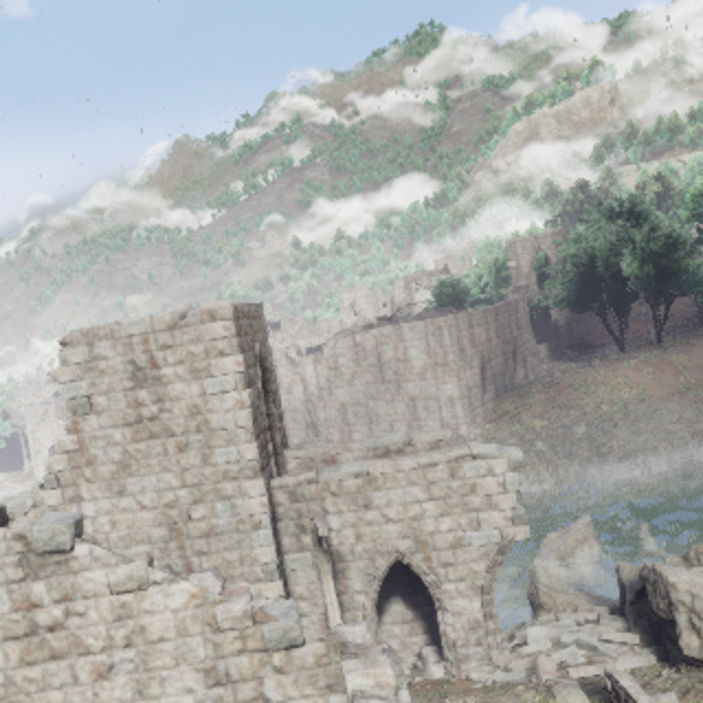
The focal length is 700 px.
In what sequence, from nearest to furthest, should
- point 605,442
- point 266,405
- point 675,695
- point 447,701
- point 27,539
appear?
point 27,539 < point 675,695 < point 447,701 < point 266,405 < point 605,442

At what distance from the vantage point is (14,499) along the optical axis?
1774cm

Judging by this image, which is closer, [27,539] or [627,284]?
[27,539]

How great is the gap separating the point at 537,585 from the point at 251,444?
10291mm

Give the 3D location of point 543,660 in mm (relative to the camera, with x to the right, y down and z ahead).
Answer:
(4248, 7089, 16621)

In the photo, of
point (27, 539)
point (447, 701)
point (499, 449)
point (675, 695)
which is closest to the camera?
point (27, 539)

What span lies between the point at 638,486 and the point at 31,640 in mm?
31154

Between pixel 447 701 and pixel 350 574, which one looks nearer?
pixel 447 701

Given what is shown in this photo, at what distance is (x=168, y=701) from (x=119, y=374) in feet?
24.5

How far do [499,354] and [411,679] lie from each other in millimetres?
35037

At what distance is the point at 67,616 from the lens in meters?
11.3

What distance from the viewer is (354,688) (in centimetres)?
1086

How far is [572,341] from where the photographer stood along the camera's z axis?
6878 centimetres

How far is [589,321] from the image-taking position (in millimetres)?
70861

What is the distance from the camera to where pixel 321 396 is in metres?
47.7

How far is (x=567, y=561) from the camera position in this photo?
27651mm

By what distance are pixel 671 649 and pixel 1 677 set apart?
45.0ft

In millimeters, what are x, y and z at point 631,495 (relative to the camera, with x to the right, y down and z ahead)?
(12937, 6923, 35168)

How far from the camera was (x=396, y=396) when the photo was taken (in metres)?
45.2

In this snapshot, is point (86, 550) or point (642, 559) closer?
point (86, 550)

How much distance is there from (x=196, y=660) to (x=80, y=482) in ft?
21.0

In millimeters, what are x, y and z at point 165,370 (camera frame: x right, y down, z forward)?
(-4452, 485, 16145)

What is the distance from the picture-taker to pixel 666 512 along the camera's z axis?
3271 centimetres
